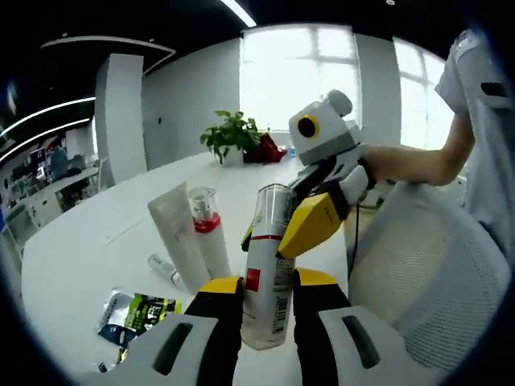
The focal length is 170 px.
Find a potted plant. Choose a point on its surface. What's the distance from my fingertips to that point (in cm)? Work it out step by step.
Where the fingertips would meet: at (257, 258), depth ≈ 12.4 cm
Potted plant: at (231, 138), depth ≈ 93.2 cm
Forward = object depth - fingertip depth = 93.2 - 12.4 = 80.8 cm
Right of the fingertips ≈ -16.7 cm
Down from the fingertips ≈ -36.2 cm
Distance = √(forward² + right² + down²) = √(80.8² + (-16.7)² + (-36.2)²) = 90.1 cm
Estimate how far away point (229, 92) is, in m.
2.268
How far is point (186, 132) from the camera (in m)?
2.657
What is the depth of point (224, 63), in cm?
209.7
